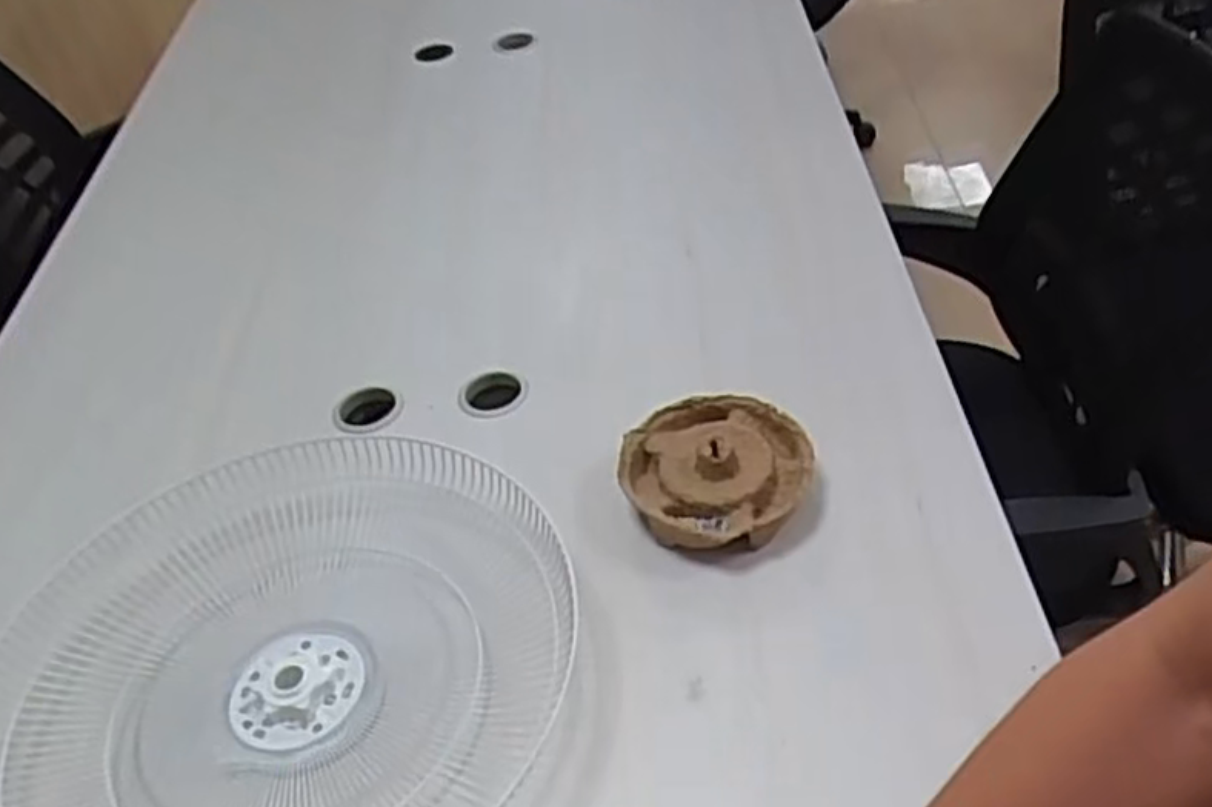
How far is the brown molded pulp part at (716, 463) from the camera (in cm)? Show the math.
Edges: (617, 473), (815, 473)
True size ≈ 17.1 cm
Apparent size = 815 − 617 = 198 px
Focal length ≈ 1050 px
Distance from the camera = focal length × true size ÷ apparent size = 1050 × 17.1 ÷ 198 = 90.7 cm
